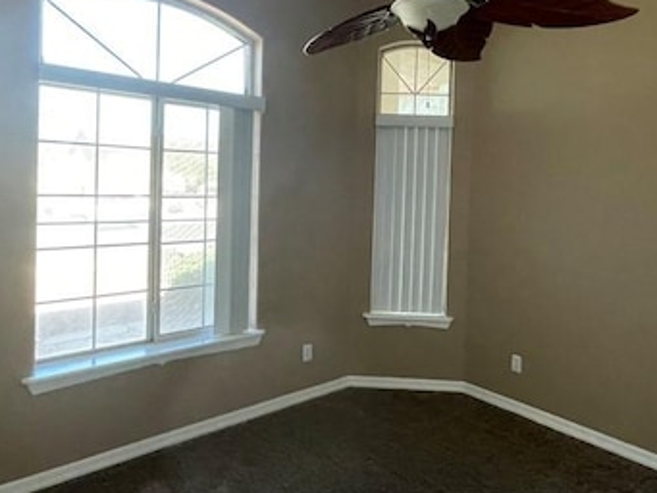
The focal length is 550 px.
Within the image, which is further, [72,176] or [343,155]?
[343,155]

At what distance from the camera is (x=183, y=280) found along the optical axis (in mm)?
3399

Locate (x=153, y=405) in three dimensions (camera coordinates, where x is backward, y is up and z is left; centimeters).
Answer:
(-323, -84, 93)

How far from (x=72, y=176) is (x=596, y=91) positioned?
9.42ft

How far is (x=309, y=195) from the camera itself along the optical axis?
147 inches

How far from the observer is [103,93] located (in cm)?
292

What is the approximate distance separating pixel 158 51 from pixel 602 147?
2.57m

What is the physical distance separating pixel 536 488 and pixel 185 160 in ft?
8.40

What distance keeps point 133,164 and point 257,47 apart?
1051mm

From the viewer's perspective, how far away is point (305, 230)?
12.3 feet

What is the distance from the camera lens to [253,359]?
11.9ft

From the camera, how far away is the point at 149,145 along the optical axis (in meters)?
3.11

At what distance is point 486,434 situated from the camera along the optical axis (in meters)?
3.34

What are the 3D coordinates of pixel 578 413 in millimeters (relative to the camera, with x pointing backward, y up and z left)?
(-3276, -992, -1514)

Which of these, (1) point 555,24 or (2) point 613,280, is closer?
(1) point 555,24

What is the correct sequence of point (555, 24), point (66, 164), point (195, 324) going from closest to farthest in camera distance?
point (555, 24) → point (66, 164) → point (195, 324)

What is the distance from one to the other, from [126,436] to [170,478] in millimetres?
380

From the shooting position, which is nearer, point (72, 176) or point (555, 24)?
point (555, 24)

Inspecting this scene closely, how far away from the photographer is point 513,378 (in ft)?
11.9

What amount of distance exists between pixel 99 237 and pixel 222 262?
2.52 ft

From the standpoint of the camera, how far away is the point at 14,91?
8.53 ft

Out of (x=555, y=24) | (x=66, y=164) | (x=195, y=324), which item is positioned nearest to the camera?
(x=555, y=24)

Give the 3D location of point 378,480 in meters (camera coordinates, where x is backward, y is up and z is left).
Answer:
(-2.86, -1.15, -0.27)
